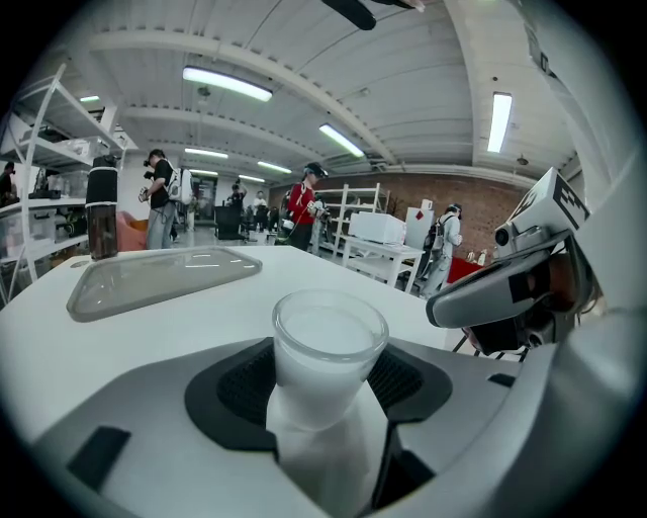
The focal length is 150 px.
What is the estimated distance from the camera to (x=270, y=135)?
306.6 centimetres

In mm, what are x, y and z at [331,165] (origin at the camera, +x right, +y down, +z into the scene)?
(278, -2931, 4308)

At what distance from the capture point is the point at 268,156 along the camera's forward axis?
451.5 centimetres

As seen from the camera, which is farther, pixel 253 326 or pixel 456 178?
pixel 456 178

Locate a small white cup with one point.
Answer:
(327, 354)

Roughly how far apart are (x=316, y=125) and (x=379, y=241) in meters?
3.082

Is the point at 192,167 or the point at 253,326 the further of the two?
the point at 192,167

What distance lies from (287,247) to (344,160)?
4472mm

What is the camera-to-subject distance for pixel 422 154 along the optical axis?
2.797 m

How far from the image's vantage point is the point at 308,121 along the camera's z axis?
100.00 inches

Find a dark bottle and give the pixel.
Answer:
[102, 207]

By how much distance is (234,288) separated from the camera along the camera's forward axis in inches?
9.41

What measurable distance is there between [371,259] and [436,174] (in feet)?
10.418

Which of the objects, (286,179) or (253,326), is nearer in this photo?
(253,326)

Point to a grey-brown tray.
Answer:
(163, 279)

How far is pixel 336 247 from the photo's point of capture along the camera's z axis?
14.681 ft

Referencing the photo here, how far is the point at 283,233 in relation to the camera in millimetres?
1672

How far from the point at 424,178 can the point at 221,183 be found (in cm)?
668.8

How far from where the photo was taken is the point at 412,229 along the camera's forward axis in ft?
9.490

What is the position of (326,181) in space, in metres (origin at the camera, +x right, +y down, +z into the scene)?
(0.142, -2.846, 5.209)
